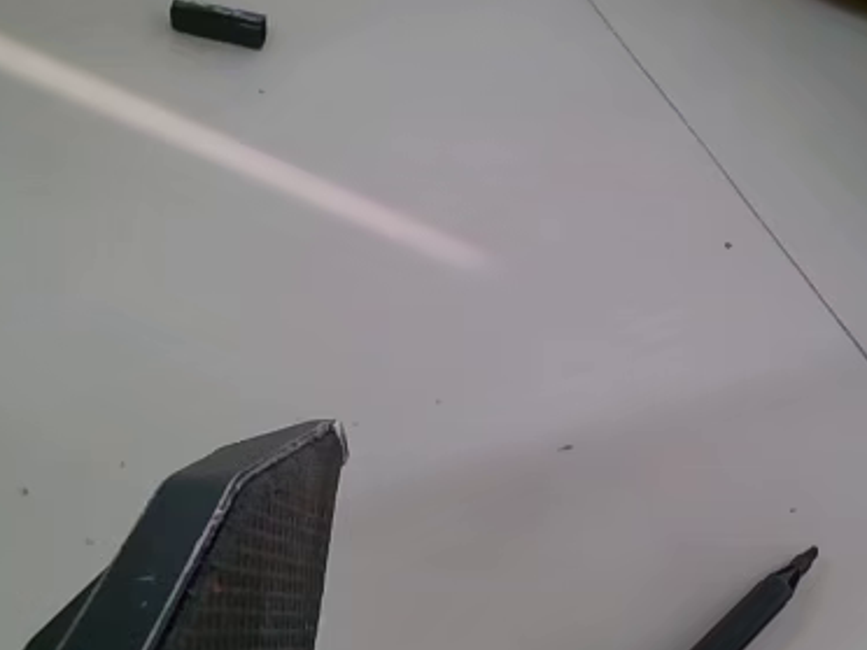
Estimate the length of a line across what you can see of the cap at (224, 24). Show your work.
Actual size ~ 3.3 cm
Edge pixels: (171, 14), (267, 33)
Apparent size = sqrt((267 - 171)**2 + (33 - 14)**2) = 98 px
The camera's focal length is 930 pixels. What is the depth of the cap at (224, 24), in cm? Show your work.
Distance = focal length * actual size / apparent size = 930 * 3.3 / 98 = 31.3 cm
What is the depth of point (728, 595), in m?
0.246
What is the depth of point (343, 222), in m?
0.292
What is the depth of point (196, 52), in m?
0.321
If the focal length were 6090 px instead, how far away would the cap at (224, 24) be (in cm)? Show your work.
Distance = focal length * actual size / apparent size = 6090 * 3.3 / 98 = 205.1 cm
